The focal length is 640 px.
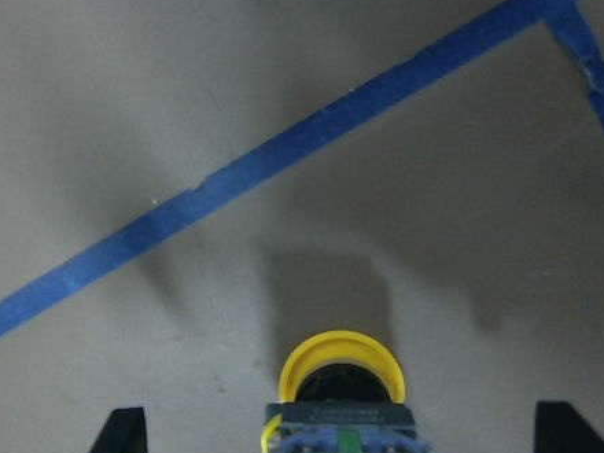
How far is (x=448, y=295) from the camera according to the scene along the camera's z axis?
0.20m

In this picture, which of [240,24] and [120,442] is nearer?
[120,442]

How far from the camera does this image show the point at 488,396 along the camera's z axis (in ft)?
0.68

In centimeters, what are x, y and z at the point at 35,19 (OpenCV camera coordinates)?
(-8.1, -6.2, 18.7)

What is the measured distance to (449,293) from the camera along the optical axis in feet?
0.66

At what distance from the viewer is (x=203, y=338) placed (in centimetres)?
20.5

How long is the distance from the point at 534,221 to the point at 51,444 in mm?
171

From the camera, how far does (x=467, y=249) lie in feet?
0.65

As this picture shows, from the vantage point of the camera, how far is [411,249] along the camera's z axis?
0.20 meters

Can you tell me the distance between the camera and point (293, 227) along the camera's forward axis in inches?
7.79

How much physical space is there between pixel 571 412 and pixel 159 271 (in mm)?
122

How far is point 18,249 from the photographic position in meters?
0.20

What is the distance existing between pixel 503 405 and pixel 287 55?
129 mm

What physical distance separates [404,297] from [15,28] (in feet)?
0.47

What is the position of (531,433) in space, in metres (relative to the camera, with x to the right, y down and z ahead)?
(0.073, 0.066, 0.208)

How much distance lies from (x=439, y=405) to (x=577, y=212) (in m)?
0.07

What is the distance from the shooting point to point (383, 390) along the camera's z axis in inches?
7.34

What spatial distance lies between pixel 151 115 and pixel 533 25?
11.6 cm

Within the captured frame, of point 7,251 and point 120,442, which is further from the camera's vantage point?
point 7,251

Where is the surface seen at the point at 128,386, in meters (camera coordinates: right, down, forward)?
(-0.056, 0.052, 0.209)

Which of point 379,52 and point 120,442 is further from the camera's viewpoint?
point 379,52
